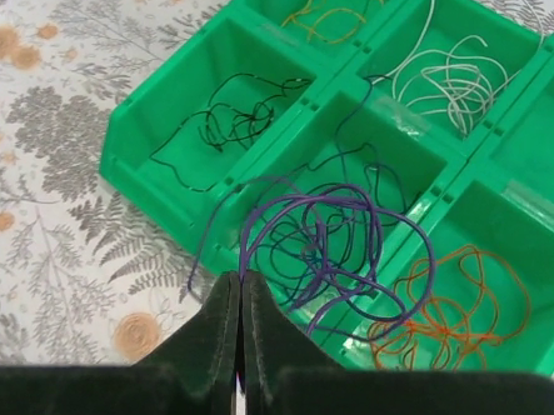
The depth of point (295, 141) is 38.2 centimeters.
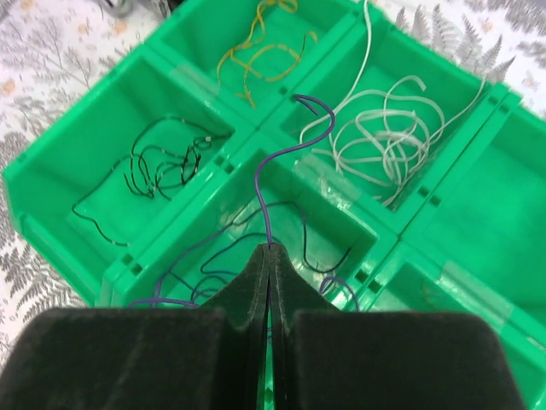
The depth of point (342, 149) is 30.9 centimeters.
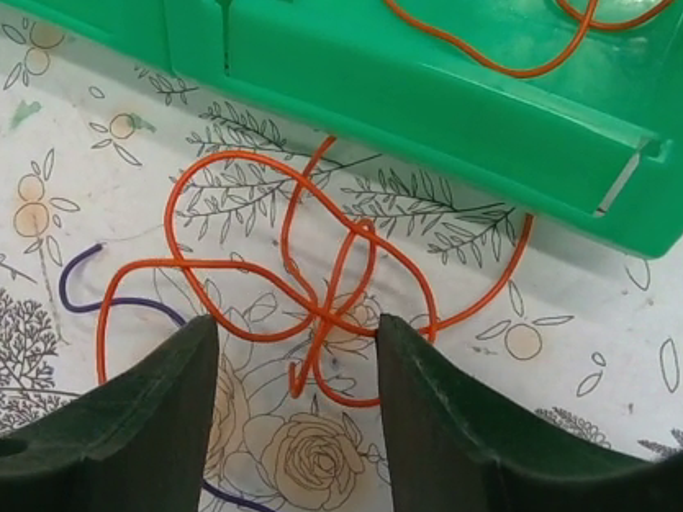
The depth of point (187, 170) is 18.9 centimeters.
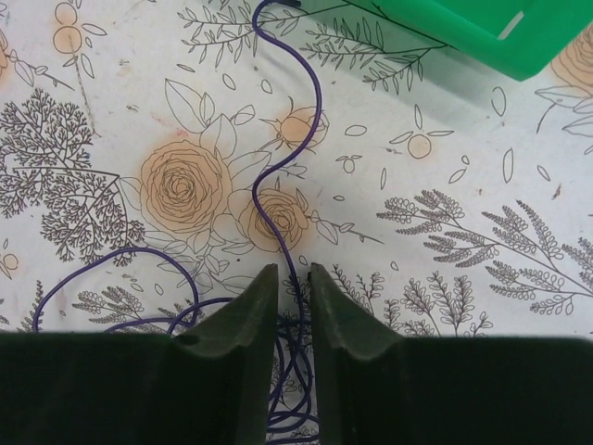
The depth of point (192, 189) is 15.4 centimeters.
